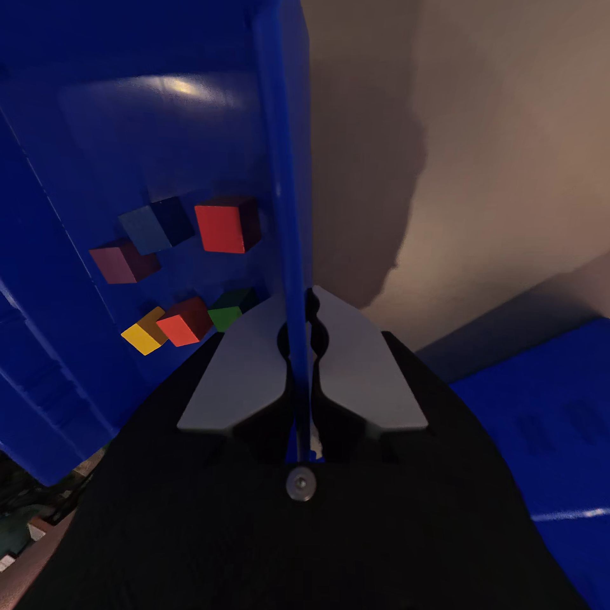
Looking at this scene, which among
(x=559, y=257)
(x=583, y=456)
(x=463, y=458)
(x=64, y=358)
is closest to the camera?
(x=463, y=458)

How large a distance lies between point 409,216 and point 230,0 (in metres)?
0.125

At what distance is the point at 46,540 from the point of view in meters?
0.352

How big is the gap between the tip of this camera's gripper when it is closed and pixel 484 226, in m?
0.115

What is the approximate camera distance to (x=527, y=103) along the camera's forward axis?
0.395 ft

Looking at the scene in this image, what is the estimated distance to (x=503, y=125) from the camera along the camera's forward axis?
4.98 inches

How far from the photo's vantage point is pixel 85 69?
0.131 metres

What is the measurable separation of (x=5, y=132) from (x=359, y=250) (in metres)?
0.227

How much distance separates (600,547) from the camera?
0.204 meters

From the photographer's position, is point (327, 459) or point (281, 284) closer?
point (281, 284)

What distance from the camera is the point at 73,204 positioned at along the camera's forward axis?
0.573 ft

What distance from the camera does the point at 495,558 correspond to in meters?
0.041

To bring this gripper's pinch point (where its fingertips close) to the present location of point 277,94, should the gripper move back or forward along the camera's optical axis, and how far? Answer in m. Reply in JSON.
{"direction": "back", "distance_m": 0.095}

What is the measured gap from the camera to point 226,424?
0.213 ft

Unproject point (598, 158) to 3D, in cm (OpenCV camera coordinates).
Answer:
(14.2, -7.1, 12.4)

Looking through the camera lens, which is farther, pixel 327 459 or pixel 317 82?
pixel 327 459

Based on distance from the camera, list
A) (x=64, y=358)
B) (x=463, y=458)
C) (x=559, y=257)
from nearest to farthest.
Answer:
1. (x=463, y=458)
2. (x=559, y=257)
3. (x=64, y=358)

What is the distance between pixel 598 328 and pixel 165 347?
0.320 metres

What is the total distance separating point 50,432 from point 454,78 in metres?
0.346

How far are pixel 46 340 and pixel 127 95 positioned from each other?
176 mm

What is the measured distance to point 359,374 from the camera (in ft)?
0.260

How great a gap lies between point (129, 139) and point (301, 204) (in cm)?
13.9

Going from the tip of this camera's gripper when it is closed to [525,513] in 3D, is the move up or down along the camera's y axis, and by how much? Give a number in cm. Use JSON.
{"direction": "down", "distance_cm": 4.7}

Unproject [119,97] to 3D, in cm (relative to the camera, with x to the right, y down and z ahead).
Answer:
(-9.8, -11.0, 13.5)

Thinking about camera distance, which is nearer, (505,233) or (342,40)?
(342,40)

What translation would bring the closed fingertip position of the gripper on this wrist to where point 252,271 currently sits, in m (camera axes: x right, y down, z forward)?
(-0.035, -0.016, 0.029)

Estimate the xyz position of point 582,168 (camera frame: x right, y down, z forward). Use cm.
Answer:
(13.8, -6.8, 12.7)
